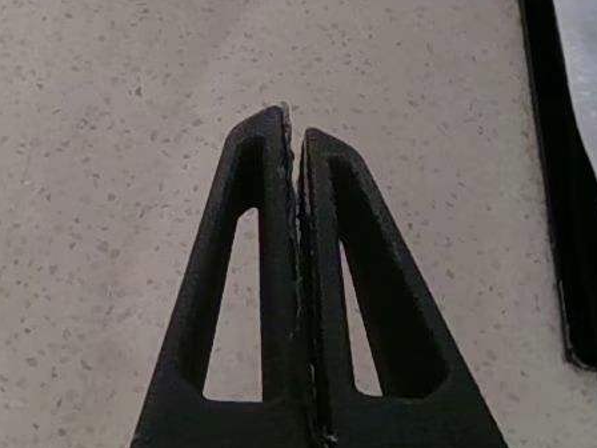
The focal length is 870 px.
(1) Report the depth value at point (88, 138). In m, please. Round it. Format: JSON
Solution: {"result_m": 0.34}
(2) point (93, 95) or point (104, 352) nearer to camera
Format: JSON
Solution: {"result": "point (104, 352)"}
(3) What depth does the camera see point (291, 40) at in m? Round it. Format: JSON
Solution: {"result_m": 0.38}
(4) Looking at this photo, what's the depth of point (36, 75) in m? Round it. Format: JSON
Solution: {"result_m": 0.35}
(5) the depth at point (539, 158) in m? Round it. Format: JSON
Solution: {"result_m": 0.37}
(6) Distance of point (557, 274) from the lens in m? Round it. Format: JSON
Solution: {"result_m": 0.34}
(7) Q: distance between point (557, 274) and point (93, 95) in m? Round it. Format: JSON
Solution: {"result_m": 0.20}
